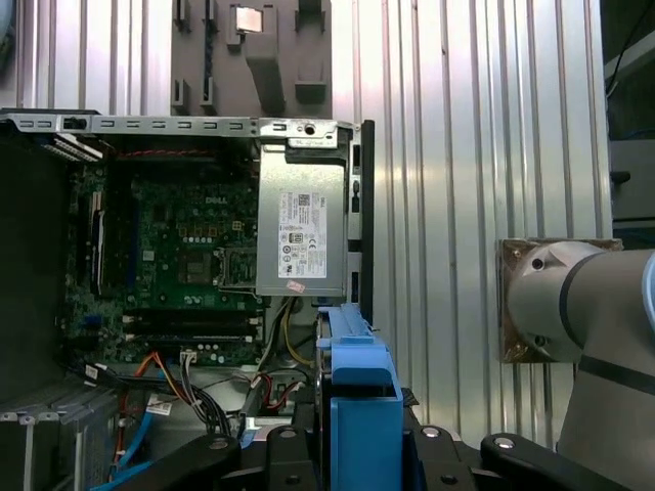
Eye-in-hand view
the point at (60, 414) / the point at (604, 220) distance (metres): 0.663
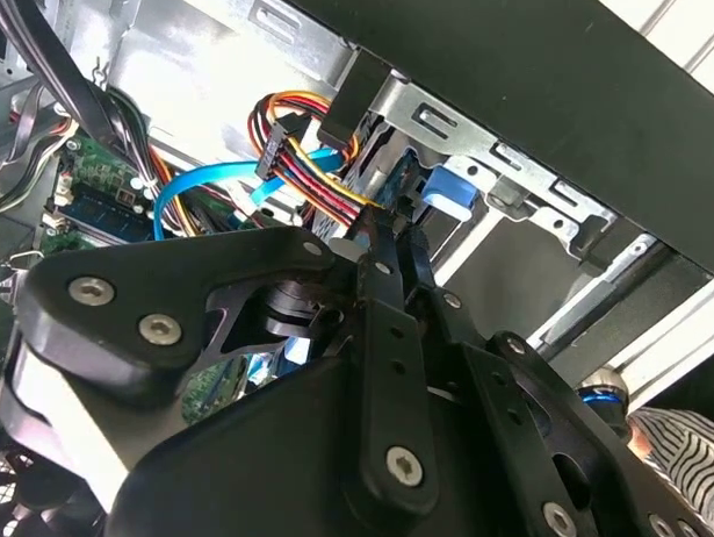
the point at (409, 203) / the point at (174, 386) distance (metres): 0.106
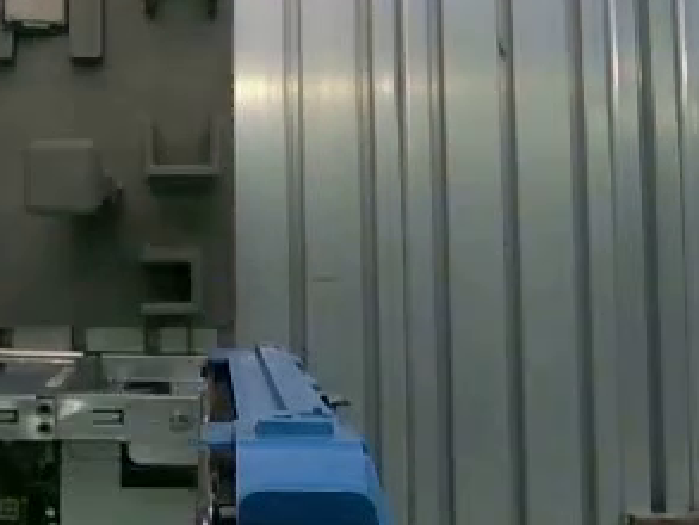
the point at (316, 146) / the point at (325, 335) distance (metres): 0.104
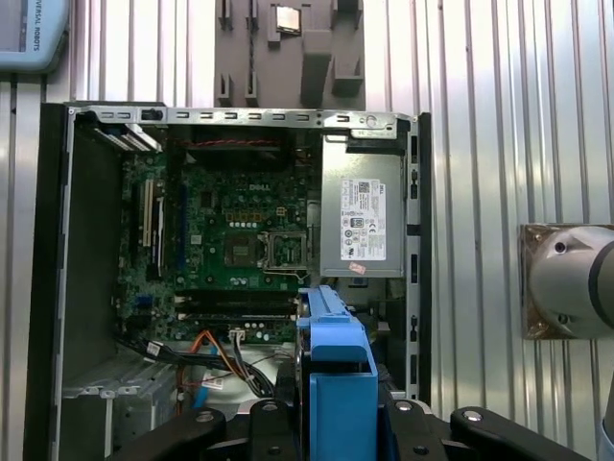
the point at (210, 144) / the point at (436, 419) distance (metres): 0.308
